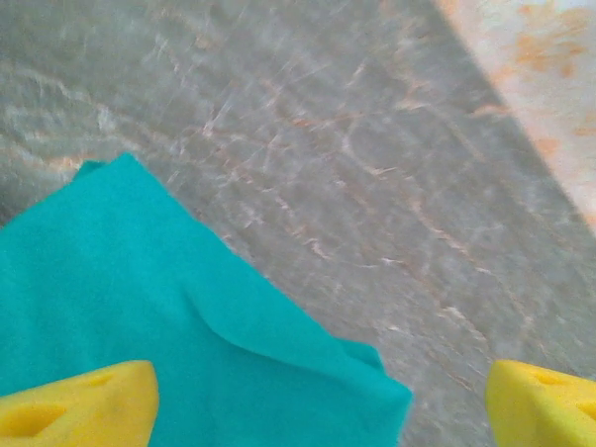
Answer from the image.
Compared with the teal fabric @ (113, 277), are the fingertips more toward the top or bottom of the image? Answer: The fingertips are closer to the bottom edge than the teal fabric @ (113, 277).
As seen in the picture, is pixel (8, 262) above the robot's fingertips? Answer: Yes.
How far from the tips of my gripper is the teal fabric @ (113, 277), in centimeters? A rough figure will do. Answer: It measures 12 centimeters.
